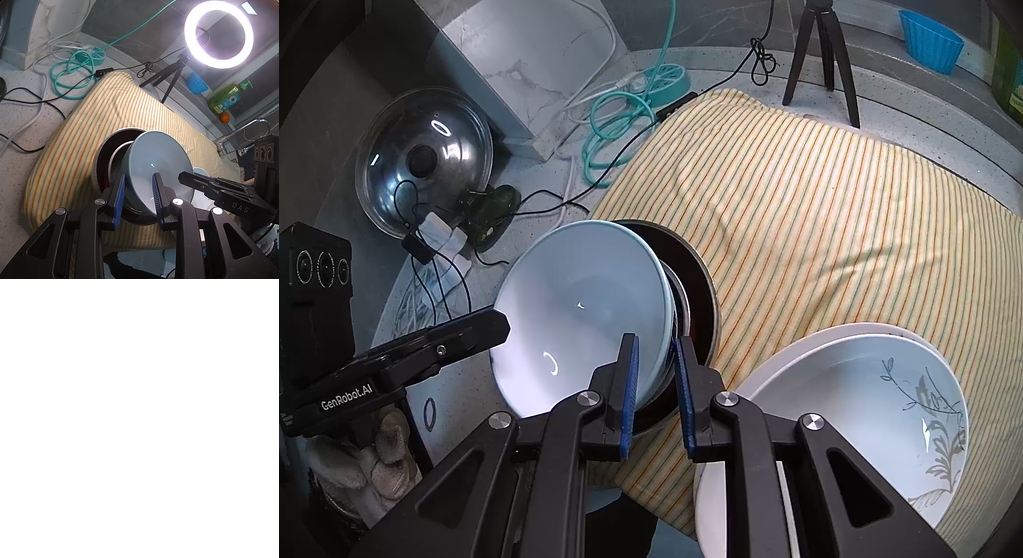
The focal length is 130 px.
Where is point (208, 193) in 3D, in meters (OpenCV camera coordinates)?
(0.081, 0.062, 0.129)

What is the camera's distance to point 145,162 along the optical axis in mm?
172

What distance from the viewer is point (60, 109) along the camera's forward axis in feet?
0.811

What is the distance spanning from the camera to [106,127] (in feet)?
0.853

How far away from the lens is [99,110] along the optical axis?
0.873 ft

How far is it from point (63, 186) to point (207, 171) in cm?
43.2

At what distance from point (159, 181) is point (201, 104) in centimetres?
58.5

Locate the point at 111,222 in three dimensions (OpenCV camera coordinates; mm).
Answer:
(-16, 48, 64)

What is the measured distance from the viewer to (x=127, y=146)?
18.9cm

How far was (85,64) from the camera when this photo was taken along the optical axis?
0.337 m

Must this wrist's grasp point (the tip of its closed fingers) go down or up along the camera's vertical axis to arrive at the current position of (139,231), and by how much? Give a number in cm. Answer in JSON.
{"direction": "down", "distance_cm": 12.8}

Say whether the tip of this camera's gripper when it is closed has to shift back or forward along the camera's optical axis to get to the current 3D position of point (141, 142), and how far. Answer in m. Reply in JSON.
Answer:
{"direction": "forward", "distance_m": 0.027}

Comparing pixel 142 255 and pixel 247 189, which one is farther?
pixel 142 255

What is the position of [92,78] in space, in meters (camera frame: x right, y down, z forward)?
(-0.136, -0.178, 0.341)

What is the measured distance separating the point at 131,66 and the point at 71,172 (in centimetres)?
46.5

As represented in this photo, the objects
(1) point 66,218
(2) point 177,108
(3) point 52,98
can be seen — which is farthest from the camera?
(2) point 177,108

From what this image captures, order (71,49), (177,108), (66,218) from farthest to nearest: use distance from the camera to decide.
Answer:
(177,108) > (71,49) > (66,218)

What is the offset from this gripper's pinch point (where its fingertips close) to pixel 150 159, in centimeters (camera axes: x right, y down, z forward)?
(1.4, -1.1, 4.6)

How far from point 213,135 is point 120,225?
2.331 feet

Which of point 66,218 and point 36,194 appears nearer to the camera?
point 66,218

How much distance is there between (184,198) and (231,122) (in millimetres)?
851

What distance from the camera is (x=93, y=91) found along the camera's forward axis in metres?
0.272

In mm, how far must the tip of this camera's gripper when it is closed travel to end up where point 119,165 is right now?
50

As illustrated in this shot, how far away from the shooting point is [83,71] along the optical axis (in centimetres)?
33.9

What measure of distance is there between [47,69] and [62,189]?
1.065ft

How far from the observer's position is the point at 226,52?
0.301m

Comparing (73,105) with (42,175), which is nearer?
(42,175)
